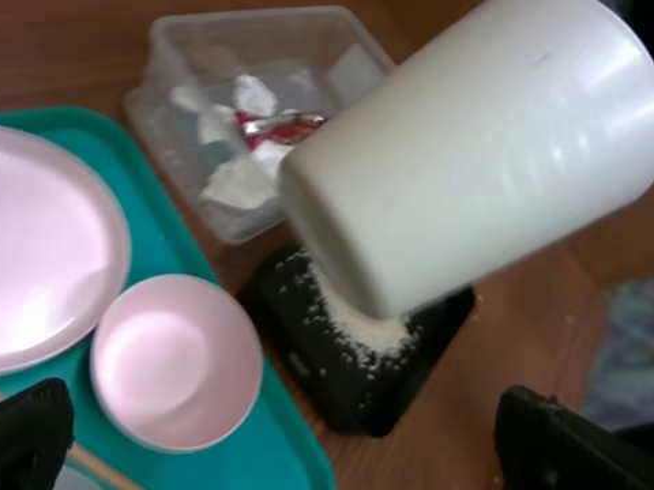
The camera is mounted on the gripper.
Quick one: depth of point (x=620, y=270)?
35.5 inches.

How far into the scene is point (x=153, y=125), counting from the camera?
16.3 inches.

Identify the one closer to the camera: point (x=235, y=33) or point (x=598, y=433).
Point (x=598, y=433).

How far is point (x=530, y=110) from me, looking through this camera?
4.0 inches.

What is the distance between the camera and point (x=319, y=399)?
15.2 inches.

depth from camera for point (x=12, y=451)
2.8 inches.

